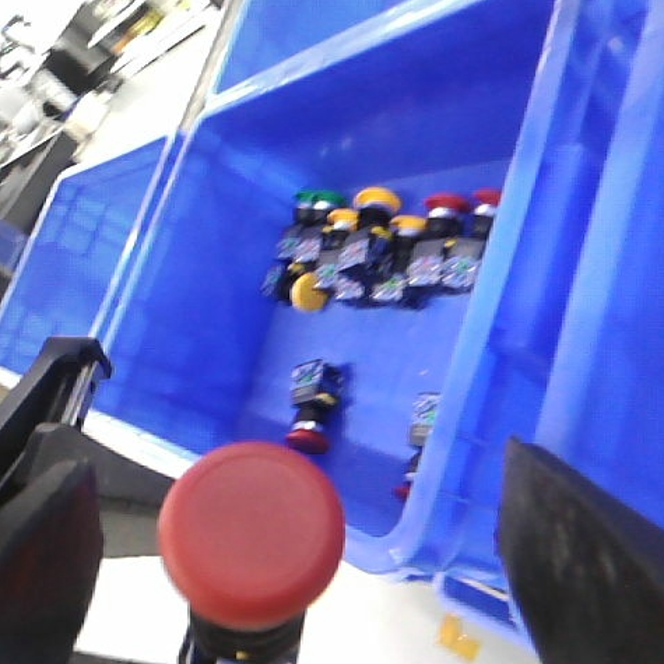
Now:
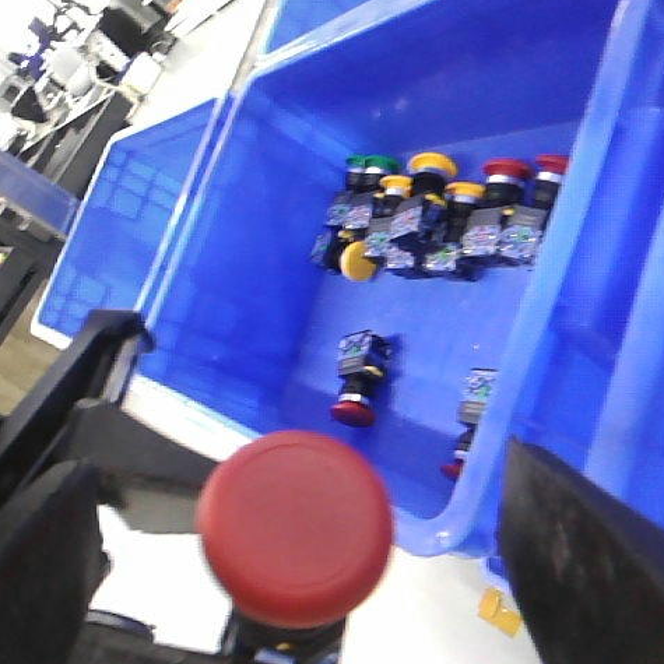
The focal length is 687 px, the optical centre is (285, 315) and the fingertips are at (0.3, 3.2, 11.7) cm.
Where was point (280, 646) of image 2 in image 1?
[237, 655]
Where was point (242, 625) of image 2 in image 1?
[199, 637]
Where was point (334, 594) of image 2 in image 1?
[290, 593]
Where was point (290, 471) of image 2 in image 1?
[250, 478]
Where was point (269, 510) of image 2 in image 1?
[230, 514]
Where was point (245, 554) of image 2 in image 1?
[204, 558]
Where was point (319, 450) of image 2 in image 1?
[274, 460]
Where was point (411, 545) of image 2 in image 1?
[365, 563]
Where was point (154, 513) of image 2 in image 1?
[114, 534]
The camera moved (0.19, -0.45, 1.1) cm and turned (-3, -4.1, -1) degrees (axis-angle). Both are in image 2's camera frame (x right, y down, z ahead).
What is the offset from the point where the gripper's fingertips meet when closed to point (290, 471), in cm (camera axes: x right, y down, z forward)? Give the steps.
In image 1: (250, 478)
Lens distortion: small
With the camera's turn undone = (250, 478) rotated by (3, 4.1, 1) degrees = (297, 440)
Disparity in y = 440 - 471 = -31 px
Pixels from centre = 440 - 315 = 125 px
Depth = (focal length · move down - pixels from centre · move ahead) / disparity = (687 · (-0.45) - 125 · 1.1) / (-31) = (-309.15 - 137.5) / (-31) = -446.65 / (-31) = 14.4 cm
Right of the camera = (x - centre x) · depth / focal length = (290 - 285) · 14.4 / 687 = 0.1 cm
Down from the camera = (y - centre y) · depth / focal length = (471 - 315) · 14.4 / 687 = 3.3 cm
Offset = (right, down, depth) - fingertips = (0.1, 3.3, 14.4) - (0.3, 3.2, 11.7) = (-0.2, 0.1, 2.7) cm
Between the fingers? no
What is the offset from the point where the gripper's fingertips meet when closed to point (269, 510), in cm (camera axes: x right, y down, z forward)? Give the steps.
In image 1: (230, 514)
Lens distortion: small
With the camera's turn undone = (230, 514) rotated by (3, 4.1, 1) degrees = (277, 474)
Disparity in y = 474 - 510 = -36 px
Pixels from centre = 474 - 315 = 159 px
Depth = (focal length · move down - pixels from centre · move ahead) / disparity = (687 · (-0.45) - 159 · 1.1) / (-36) = (-309.15 - 174.9) / (-36) = -484.05 / (-36) = 13.4 cm
Right of the camera = (x - centre x) · depth / focal length = (269 - 285) · 13.4 / 687 = -0.3 cm
Down from the camera = (y - centre y) · depth / focal length = (510 - 315) · 13.4 / 687 = 3.8 cm
Offset = (right, down, depth) - fingertips = (-0.3, 3.8, 13.4) - (0.3, 3.2, 11.7) = (-0.6, 0.6, 1.7) cm
Between the fingers? maybe
